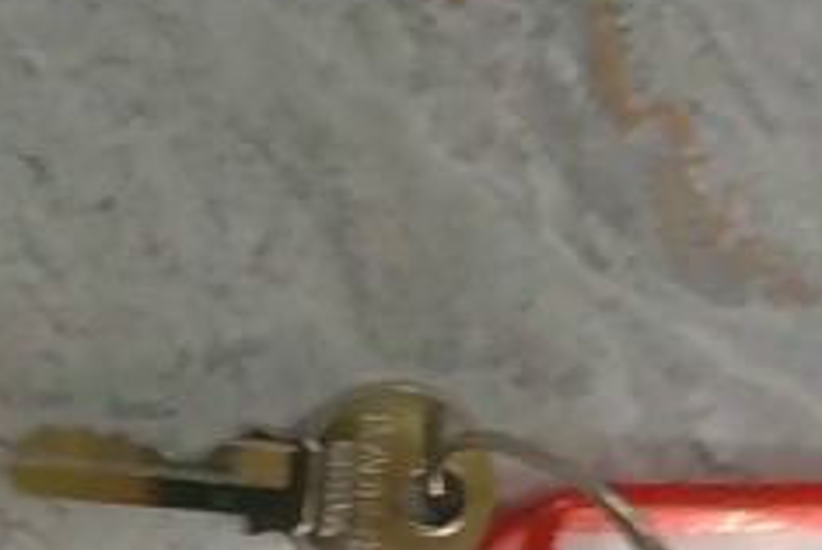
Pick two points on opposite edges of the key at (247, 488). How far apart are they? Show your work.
Actual size ≈ 3.9 cm
Edges: (22, 488), (491, 488)
Apparent size = 491 - 22 = 469 px
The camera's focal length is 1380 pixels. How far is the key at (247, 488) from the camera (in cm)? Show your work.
Distance from the camera = focal length × actual size / apparent size = 1380 × 3.9 / 469 = 11.5 cm
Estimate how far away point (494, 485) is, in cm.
11.5
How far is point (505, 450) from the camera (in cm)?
11.4
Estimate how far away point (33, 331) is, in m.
0.108
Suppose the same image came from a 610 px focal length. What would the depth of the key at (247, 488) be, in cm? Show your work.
Distance from the camera = focal length × actual size / apparent size = 610 × 3.9 / 469 = 5.1 cm
